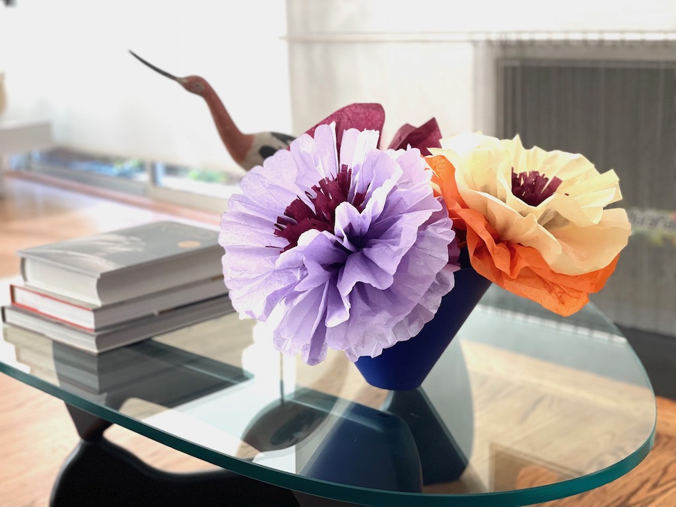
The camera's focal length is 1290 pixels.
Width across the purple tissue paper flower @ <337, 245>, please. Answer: around 0.8 ft
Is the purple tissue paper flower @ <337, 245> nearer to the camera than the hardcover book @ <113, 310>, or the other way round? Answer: the purple tissue paper flower
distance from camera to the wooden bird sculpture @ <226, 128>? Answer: around 6.0 ft
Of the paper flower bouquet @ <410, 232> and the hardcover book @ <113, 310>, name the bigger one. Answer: the paper flower bouquet
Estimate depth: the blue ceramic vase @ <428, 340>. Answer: around 4.7 ft
